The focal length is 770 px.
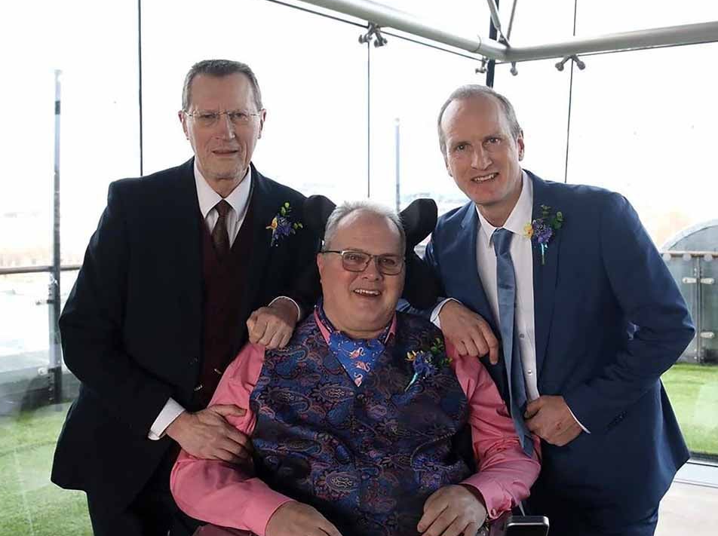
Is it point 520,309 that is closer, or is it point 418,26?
point 520,309

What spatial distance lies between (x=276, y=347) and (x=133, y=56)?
1.64 m

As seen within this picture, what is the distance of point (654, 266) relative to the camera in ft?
6.76

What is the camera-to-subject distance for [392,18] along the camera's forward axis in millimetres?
3879

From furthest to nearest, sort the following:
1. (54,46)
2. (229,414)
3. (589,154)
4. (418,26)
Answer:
(589,154), (418,26), (54,46), (229,414)

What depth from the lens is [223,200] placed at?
222cm

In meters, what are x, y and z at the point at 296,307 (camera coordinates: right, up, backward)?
(-0.17, -0.11, -2.14)

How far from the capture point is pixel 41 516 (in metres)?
3.48

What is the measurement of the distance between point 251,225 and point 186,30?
1.43 metres

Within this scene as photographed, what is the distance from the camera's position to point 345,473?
1963mm

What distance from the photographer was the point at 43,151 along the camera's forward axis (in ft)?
10.5

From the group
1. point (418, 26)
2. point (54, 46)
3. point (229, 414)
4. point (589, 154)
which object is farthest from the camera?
point (589, 154)

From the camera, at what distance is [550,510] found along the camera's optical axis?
2.33 metres

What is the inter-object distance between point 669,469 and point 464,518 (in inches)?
31.2

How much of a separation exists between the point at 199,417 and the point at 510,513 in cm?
85

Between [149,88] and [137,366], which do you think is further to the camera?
[149,88]

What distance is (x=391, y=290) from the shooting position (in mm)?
2095

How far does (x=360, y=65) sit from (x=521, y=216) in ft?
7.03

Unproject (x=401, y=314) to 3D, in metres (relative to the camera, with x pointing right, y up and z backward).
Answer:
(0.12, -0.14, -2.24)

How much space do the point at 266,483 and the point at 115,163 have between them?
6.19 ft

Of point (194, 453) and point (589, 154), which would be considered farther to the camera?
point (589, 154)

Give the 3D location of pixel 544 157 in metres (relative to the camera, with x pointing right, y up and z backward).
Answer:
(1.26, 0.75, -5.21)

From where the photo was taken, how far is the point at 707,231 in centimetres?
577
